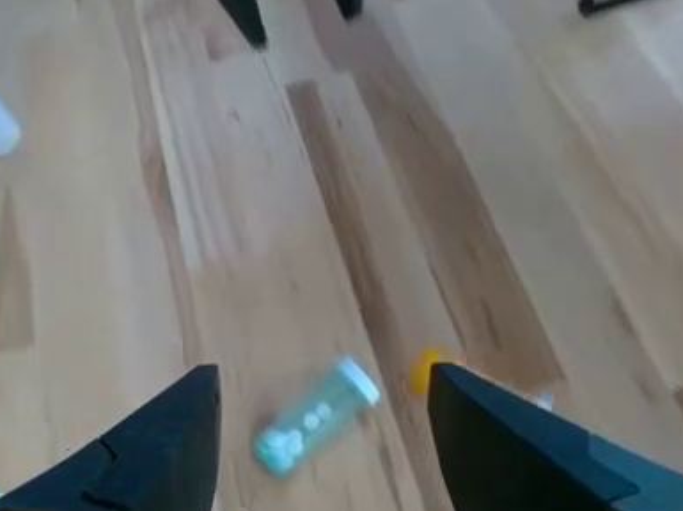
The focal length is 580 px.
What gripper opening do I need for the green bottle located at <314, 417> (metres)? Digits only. 0.023
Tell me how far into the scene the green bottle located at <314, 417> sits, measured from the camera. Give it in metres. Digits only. 0.282
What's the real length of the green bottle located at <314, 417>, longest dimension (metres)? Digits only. 0.066
